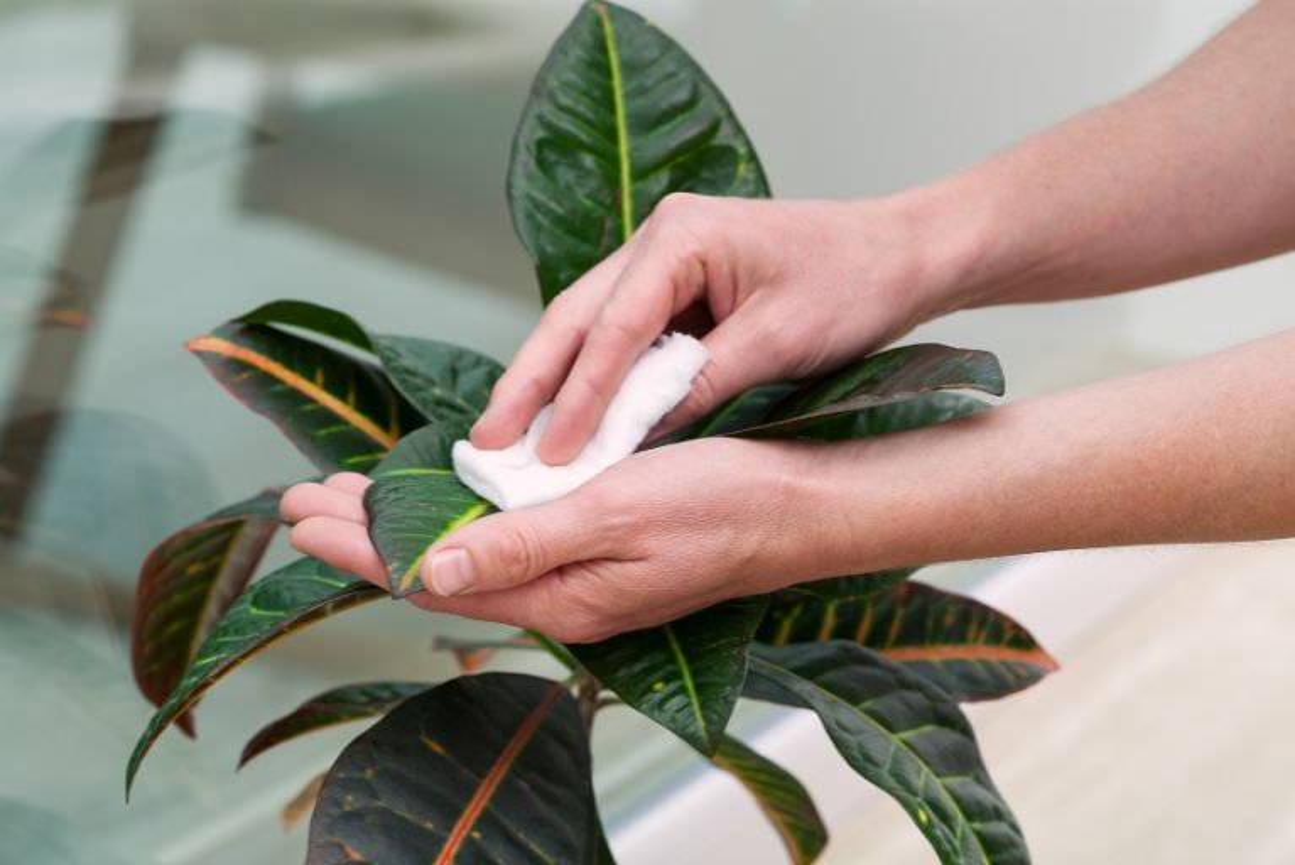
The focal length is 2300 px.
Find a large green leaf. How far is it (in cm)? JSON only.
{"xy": [919, 637], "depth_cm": 75.0}
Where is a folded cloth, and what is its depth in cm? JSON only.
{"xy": [608, 441], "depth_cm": 65.3}
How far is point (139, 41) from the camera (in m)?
0.831
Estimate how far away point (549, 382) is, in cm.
66.3
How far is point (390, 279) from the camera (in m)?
0.962
